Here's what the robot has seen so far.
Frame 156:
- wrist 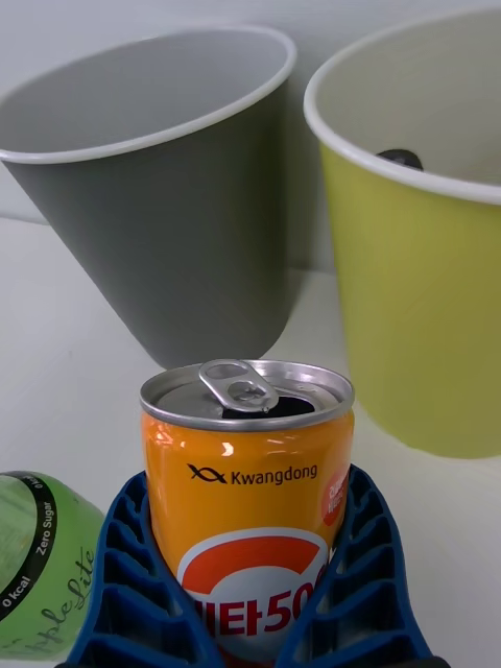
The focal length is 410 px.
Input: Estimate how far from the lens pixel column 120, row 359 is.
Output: Close to 41.1 cm.
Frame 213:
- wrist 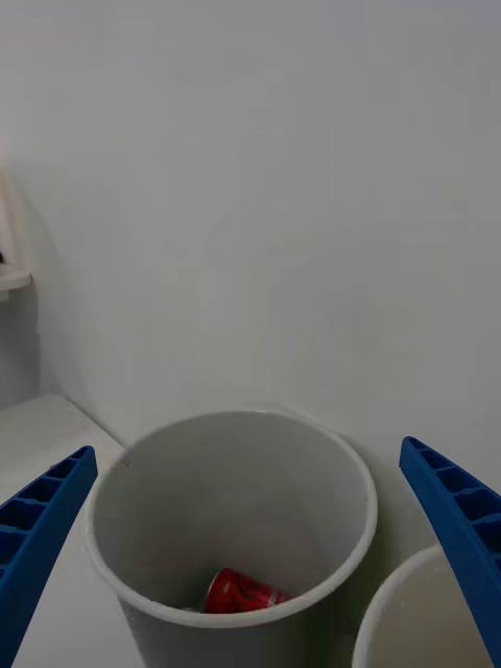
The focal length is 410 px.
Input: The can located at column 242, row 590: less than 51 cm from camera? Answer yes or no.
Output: Yes
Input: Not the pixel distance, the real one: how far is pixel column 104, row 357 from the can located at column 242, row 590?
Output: Close to 39.9 cm.
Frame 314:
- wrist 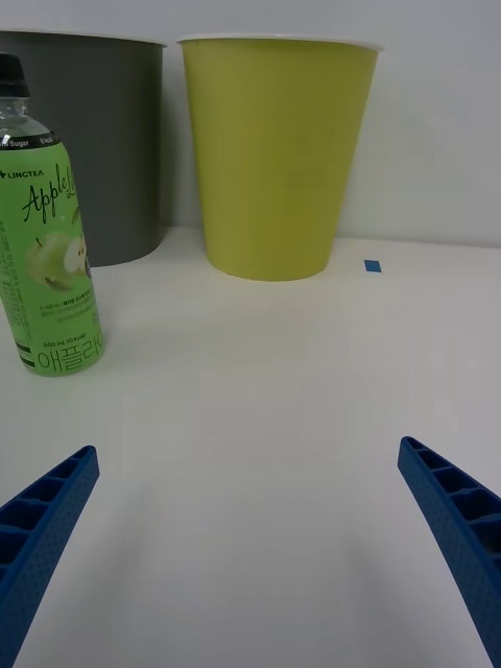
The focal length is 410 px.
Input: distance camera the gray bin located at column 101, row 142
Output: It's roughly 41.9 cm from the lens.
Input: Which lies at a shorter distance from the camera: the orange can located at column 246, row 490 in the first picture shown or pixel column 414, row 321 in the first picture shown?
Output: The orange can located at column 246, row 490 in the first picture shown is nearer the lens.
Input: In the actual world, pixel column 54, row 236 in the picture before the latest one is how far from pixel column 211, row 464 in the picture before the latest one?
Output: Around 47.0 cm, point to point.
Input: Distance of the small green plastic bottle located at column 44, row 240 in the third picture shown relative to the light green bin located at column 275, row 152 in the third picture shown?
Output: Just about 23.2 cm.
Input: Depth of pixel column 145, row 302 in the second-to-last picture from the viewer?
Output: Somewhere near 52.3 cm.
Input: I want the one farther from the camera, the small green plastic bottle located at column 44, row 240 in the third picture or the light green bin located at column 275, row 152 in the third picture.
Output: The light green bin, by depth.
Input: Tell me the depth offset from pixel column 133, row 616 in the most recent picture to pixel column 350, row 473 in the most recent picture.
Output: 6.9 cm more distance.
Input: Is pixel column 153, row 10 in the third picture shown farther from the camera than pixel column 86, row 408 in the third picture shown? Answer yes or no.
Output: Yes
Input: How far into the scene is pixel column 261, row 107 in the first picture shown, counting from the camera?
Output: 22.3 cm or so.
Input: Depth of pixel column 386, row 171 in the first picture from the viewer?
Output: Pixel column 386, row 171 in the first picture sits about 14.7 cm away.
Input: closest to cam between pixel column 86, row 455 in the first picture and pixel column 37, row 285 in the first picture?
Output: pixel column 86, row 455 in the first picture
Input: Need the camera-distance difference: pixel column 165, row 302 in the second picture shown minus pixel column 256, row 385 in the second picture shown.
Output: 7.6 cm.
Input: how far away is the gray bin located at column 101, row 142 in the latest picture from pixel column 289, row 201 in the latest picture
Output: My estimate is 20.3 cm.
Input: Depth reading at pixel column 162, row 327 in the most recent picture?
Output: Roughly 38.2 cm.
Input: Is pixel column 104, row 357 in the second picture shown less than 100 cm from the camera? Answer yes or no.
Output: Yes
